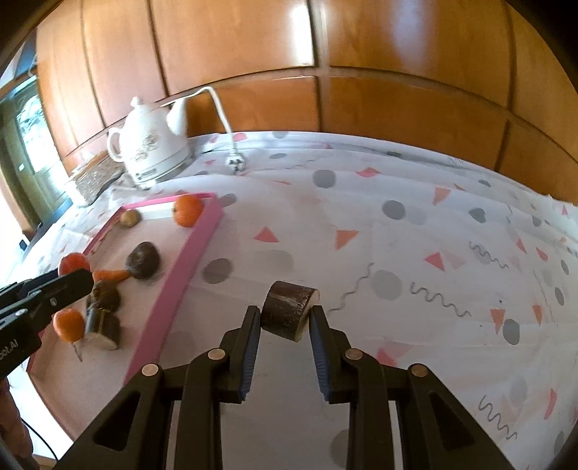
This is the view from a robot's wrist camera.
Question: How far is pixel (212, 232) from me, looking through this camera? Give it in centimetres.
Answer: roughly 24.1 cm

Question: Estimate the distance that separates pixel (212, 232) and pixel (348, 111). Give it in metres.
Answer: roughly 0.327 m

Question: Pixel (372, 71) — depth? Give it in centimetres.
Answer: roughly 26.7 cm

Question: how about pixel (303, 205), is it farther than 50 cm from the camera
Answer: no

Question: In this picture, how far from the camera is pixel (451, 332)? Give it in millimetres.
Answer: roughly 138 mm

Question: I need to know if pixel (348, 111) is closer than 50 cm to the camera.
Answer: yes

